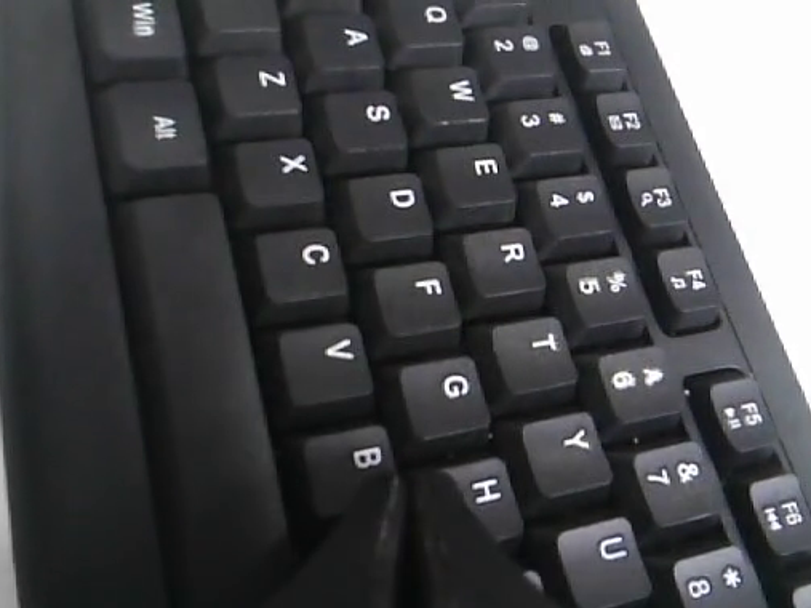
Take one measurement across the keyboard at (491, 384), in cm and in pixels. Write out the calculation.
Real size ≈ 14.9 cm
Endpoints: (0, 384), (797, 384)
Size in pixels = 797 − 0 = 797 px
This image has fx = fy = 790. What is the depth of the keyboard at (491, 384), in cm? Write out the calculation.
Depth = focal length × real size ÷ size in pixels = 790 × 14.9 ÷ 797 = 14.8 cm
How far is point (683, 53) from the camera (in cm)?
21.7
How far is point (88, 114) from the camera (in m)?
0.145
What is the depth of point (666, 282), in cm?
15.8
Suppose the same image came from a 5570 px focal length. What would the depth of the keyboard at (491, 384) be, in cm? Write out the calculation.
Depth = focal length × real size ÷ size in pixels = 5570 × 14.9 ÷ 797 = 104.1 cm
